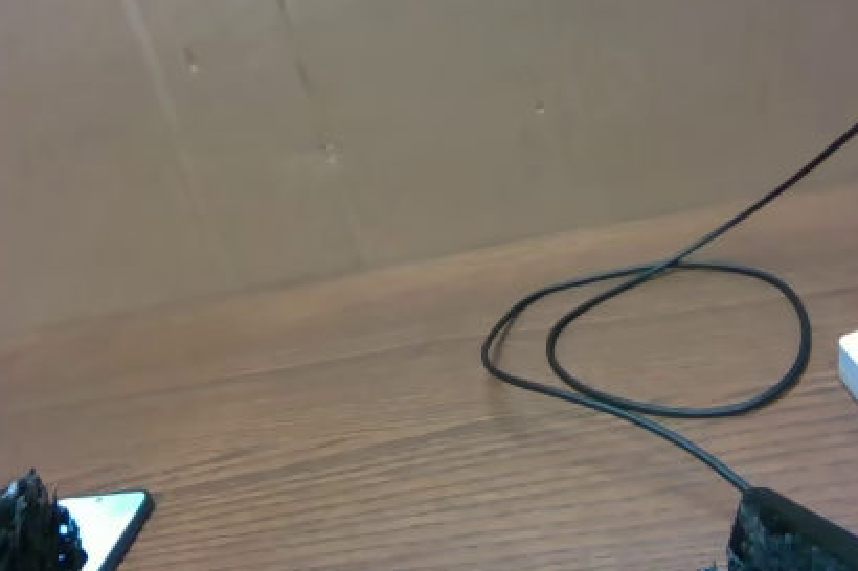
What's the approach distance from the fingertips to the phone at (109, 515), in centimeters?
Estimated 23.5 cm.
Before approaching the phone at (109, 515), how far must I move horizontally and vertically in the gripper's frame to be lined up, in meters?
Shift 0.178 m to the left and 0.231 m down.
